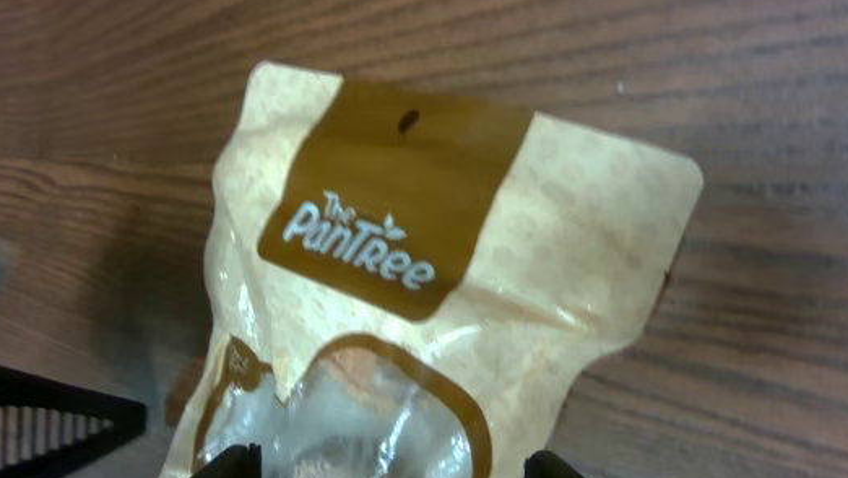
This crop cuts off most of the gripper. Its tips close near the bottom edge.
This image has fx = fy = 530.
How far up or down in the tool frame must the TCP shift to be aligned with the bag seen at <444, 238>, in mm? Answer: up: 25
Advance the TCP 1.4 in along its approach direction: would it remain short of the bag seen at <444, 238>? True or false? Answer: true
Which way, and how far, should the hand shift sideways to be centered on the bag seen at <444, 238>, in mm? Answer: right: 13
